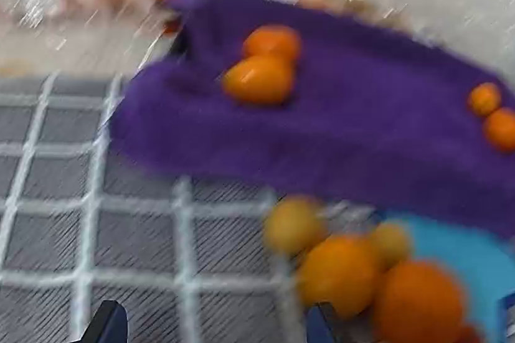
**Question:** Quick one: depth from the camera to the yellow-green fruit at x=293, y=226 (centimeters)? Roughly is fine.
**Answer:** 15

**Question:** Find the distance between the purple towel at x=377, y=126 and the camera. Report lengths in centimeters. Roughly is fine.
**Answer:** 24

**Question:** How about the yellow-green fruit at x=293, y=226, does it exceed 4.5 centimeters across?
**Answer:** no

